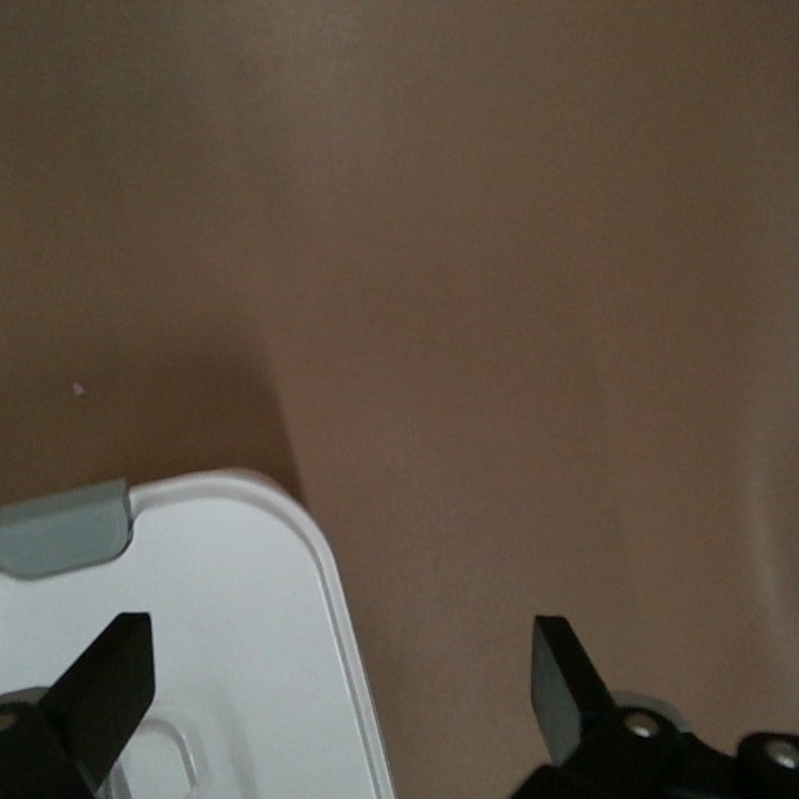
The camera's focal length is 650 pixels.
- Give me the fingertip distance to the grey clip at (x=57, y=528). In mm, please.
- 182 mm
